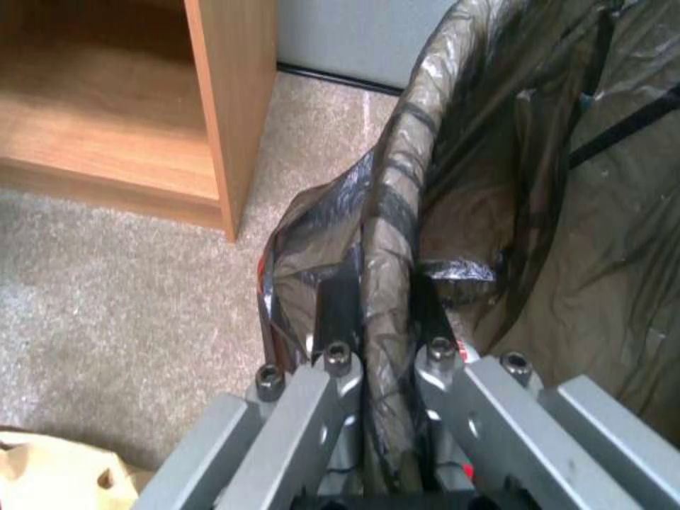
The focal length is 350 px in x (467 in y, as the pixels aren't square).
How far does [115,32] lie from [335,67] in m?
0.37

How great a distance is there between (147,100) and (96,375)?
0.959ft

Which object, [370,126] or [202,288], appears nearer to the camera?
[202,288]

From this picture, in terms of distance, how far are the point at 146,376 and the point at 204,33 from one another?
0.991 ft

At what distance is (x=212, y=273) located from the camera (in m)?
0.49

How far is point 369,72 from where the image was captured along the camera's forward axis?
66.8 centimetres

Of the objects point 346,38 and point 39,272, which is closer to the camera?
point 39,272

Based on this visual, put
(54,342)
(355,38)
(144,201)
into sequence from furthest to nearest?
(355,38)
(144,201)
(54,342)

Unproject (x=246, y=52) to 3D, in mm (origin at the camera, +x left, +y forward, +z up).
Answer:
(122, 453, 201)

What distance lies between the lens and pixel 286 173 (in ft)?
1.89

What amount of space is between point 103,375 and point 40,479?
0.326 feet

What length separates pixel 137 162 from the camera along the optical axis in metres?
0.46

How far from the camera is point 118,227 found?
19.53 inches

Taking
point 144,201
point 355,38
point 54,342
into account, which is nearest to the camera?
point 54,342

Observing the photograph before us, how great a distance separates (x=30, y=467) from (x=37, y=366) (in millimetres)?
115

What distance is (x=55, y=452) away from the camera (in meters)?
0.33

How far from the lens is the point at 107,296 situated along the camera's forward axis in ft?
1.49

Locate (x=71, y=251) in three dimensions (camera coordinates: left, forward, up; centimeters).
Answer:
(36.4, 47.1, 0.6)

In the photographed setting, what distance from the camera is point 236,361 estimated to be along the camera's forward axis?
0.44 meters

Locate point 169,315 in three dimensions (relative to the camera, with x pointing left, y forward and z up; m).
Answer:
(0.222, 0.455, -0.057)

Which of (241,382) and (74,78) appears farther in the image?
(74,78)

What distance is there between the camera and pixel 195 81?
53.9 cm

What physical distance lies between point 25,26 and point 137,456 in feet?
1.72
